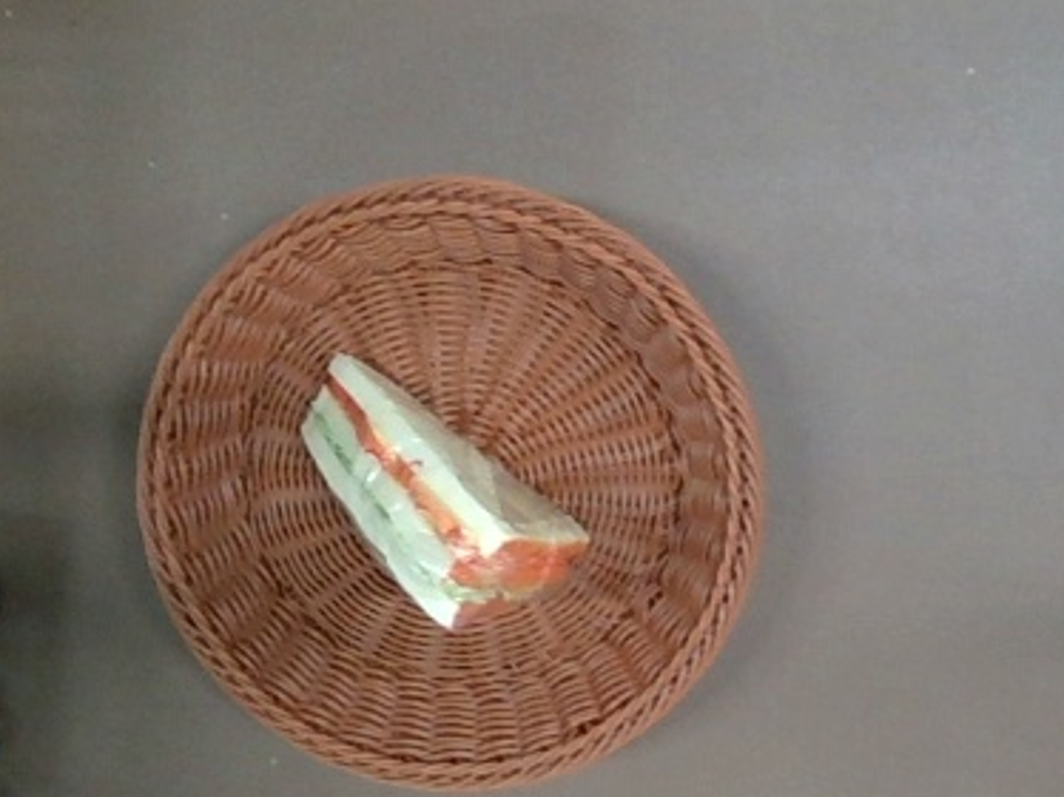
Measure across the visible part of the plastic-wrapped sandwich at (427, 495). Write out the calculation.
True span ≈ 6.9 cm
Edges: (381, 558), (468, 442)
Span in pixels = √((468 − 381)² + (558 − 442)²) = 145 px
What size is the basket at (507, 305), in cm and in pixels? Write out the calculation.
True span ≈ 29.4 cm
Edges: (140, 483), (761, 483)
Span in pixels = 761 − 140 = 621 px
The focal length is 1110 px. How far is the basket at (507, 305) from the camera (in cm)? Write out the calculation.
Depth = focal length × true span / span in pixels = 1110 × 29.4 / 621 = 52.6 cm
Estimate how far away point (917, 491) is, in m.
0.57
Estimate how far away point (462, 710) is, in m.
0.56
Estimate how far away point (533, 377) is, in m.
0.55
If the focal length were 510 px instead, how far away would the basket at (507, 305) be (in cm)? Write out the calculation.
Depth = focal length × true span / span in pixels = 510 × 29.4 / 621 = 24.1 cm
